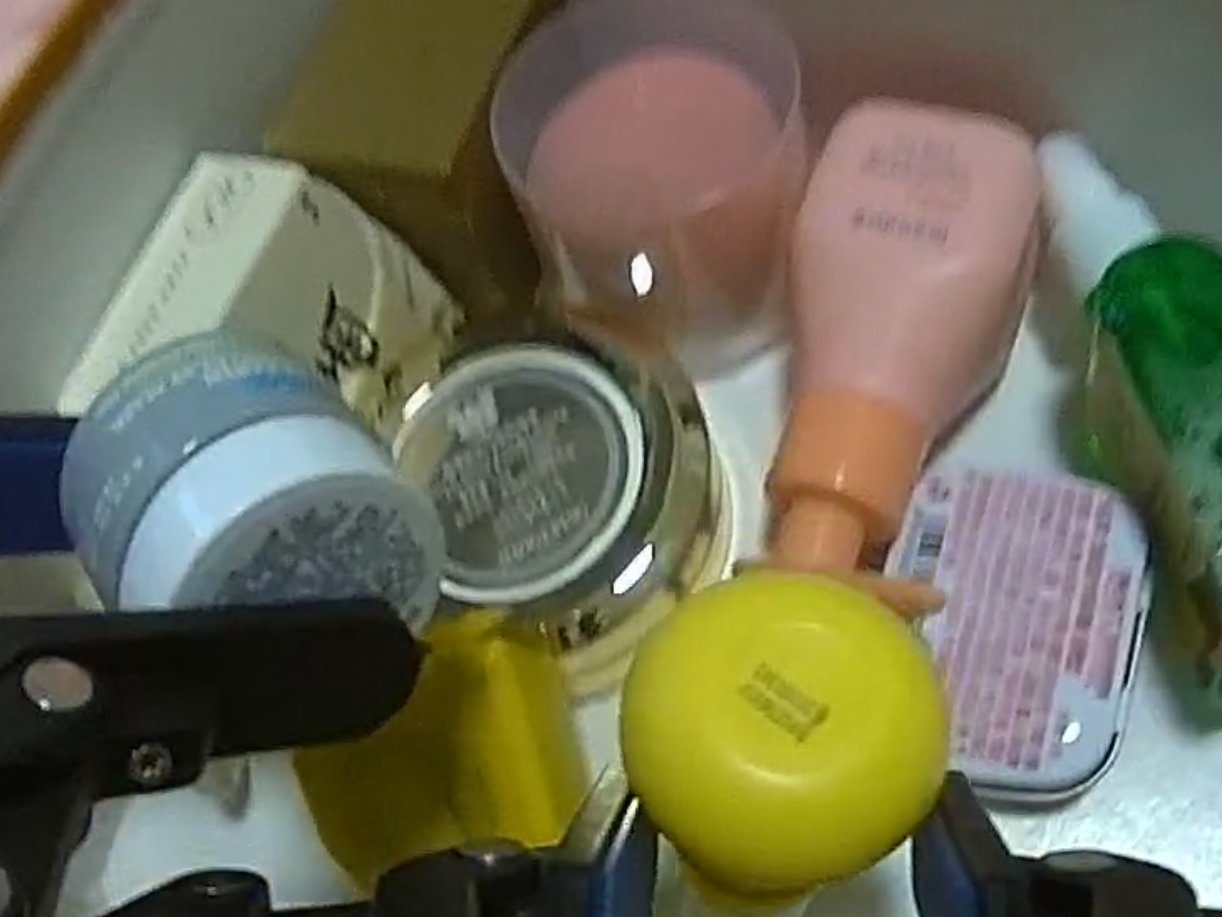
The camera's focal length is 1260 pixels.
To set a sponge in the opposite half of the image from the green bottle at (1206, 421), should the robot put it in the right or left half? left
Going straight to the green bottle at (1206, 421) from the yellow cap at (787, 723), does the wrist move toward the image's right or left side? right
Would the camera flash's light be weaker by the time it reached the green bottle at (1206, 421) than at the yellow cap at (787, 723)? yes
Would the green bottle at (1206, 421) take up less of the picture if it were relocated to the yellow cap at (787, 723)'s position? no
